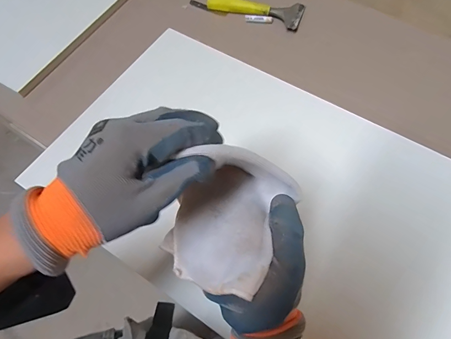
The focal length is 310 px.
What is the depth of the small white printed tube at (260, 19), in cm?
69.9
